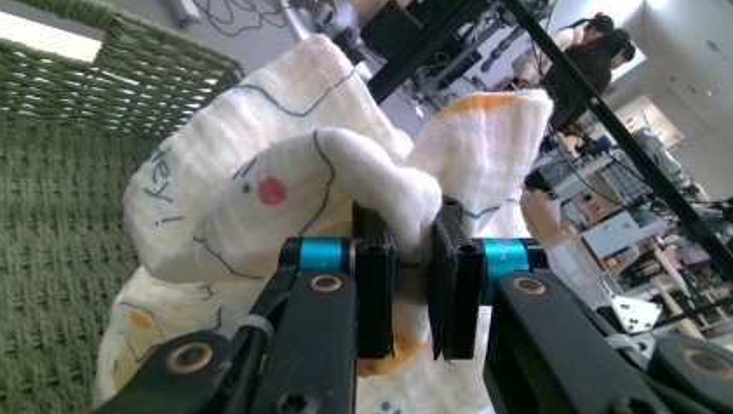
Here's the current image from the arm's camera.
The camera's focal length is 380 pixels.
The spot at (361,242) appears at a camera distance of 8.3 centimetres.
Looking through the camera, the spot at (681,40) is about 448.5 centimetres away.
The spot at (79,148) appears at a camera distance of 28.9 centimetres.
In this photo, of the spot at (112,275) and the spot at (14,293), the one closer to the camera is the spot at (14,293).
